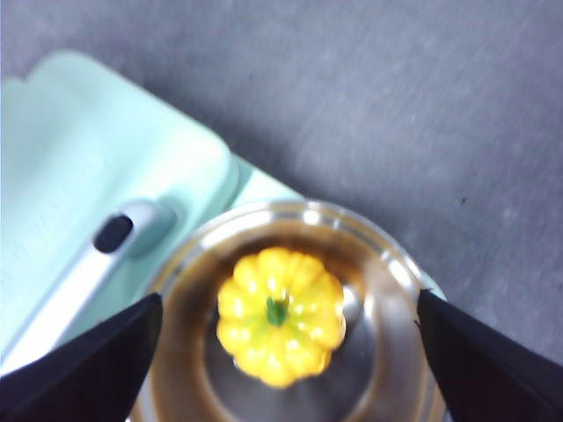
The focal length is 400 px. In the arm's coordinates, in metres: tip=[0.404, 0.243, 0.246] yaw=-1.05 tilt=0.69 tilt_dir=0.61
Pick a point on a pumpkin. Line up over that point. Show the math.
Pumpkin: at (279, 316)
Where the gripper would land: (301, 319)
Gap right in the picture ≈ -0.012 m
Gap up in the picture ≈ 0.003 m
Picture right, in the arm's axes = (cos(yaw), sin(yaw)) = (cos(-1.05), sin(-1.05)) = (0.498, -0.867)
Picture up, in the arm's axes = (-sin(yaw), cos(yaw)) = (0.867, 0.498)
Move = gap right · picture right + gap up · picture up = -0.012 · (0.498, -0.867) + 0.003 · (0.867, 0.498) = (-0.003, 0.012) m
Goal = tip + move = (0.404, 0.243) + (-0.003, 0.012) = (0.401, 0.255) m
Distance to move = √((-0.003)² + 0.012²) = 0.012 m
Lined up to begin with (within 0.02 m)? 0.012 < 0.02, so yes
